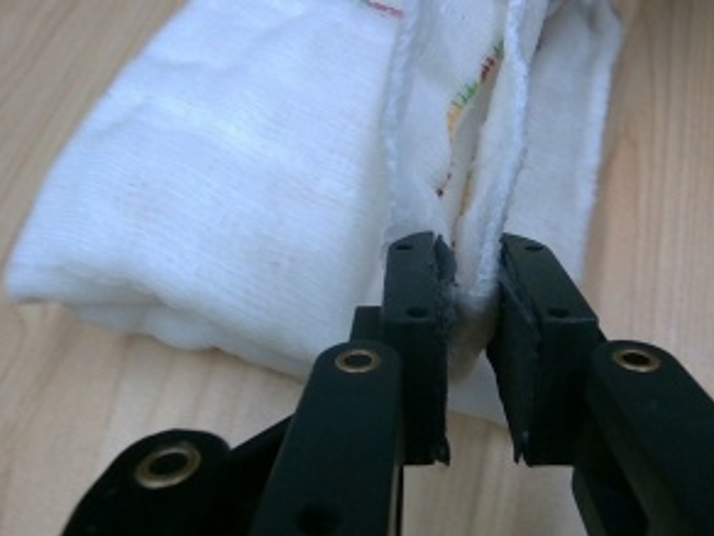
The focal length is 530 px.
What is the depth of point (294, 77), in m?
0.13
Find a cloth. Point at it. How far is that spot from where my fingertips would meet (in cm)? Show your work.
Where the fingertips would meet: at (476, 324), depth ≈ 11.2 cm
Cloth: at (311, 128), depth ≈ 12.5 cm
Forward = object depth - fingertip depth = 12.5 - 11.2 = 1.3 cm
Right of the fingertips ≈ -3.8 cm
Down from the fingertips ≈ -4.6 cm
Straight-line distance = √(forward² + right² + down²) = √(1.3² + (-3.8)² + (-4.6)²) = 6.1 cm
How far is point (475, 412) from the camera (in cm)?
12.3
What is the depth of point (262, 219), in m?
0.12
